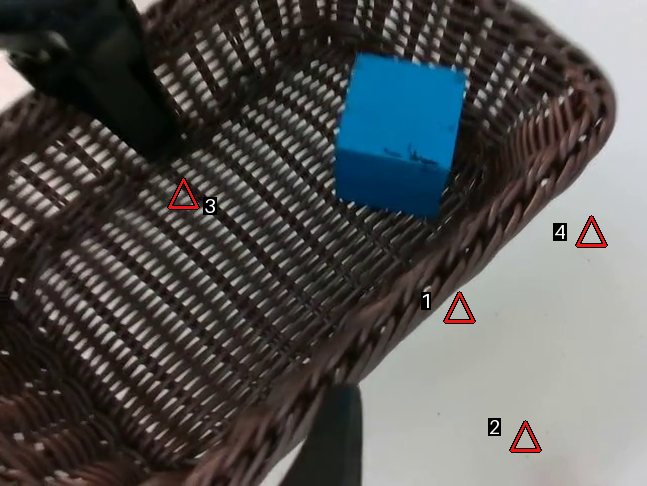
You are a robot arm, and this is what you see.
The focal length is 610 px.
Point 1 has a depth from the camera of 0.43 meters.
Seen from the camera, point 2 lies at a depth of 0.39 meters.
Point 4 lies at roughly 0.45 meters from the camera.
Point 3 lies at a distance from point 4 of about 0.29 meters.
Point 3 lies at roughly 0.43 meters from the camera.
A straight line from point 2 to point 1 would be 0.09 meters long.
